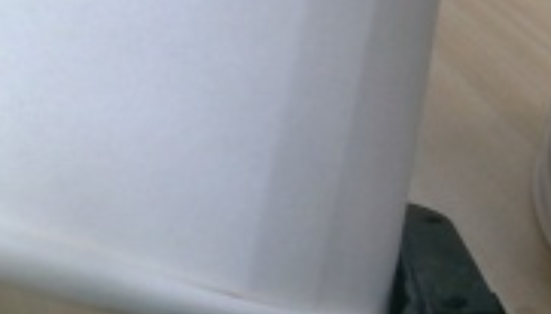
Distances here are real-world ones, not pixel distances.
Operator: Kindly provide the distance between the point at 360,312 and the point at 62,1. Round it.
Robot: 5 cm
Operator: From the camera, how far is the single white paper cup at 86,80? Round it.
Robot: 7 cm
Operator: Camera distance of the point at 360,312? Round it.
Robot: 8 cm
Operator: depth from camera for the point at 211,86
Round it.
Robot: 7 cm
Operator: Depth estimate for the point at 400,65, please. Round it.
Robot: 8 cm
